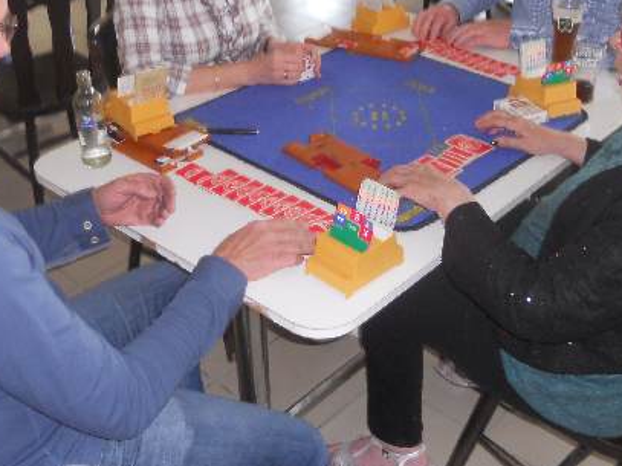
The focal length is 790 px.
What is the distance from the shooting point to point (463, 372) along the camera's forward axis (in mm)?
1635

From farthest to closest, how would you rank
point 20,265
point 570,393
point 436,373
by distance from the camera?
point 436,373 → point 570,393 → point 20,265

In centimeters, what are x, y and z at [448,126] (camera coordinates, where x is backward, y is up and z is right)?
(-170, 23, 29)

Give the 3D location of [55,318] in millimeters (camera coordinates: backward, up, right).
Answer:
(-959, -103, -309)

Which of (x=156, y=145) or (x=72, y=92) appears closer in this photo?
(x=156, y=145)

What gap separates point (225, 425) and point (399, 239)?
0.43 metres

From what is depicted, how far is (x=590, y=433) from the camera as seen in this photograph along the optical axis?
57.9 inches

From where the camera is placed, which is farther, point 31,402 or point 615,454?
point 615,454

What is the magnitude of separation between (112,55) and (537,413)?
140 cm

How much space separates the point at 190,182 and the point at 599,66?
1125mm

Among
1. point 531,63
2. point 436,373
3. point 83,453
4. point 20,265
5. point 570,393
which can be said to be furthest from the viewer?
point 436,373

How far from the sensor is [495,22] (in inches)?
86.3

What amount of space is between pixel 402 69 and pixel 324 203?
0.64 m

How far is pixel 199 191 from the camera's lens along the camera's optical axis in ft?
4.97

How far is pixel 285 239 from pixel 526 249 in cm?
53

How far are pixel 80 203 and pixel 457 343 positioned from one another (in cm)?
78

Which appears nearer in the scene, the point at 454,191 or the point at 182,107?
the point at 454,191

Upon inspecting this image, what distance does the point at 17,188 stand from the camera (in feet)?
10.1

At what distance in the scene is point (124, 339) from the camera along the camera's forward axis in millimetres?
1536

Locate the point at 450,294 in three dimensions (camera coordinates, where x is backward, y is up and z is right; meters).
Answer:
(-1.58, -0.12, 0.27)

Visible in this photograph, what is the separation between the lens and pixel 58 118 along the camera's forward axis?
352 cm

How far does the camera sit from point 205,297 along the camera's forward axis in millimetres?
1199

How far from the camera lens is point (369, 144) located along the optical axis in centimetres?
162
